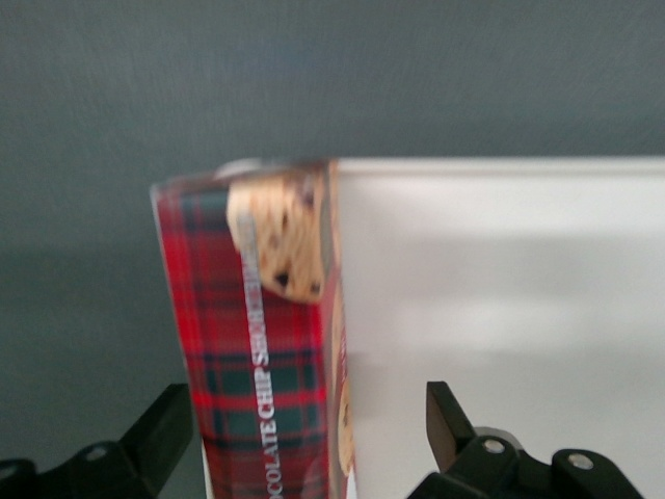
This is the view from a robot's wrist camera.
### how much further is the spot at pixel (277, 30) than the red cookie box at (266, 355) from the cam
That's about 6.2 cm.

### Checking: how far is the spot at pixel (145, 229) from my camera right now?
About 19.1 cm.

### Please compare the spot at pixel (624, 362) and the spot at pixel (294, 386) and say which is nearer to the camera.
The spot at pixel (294, 386).

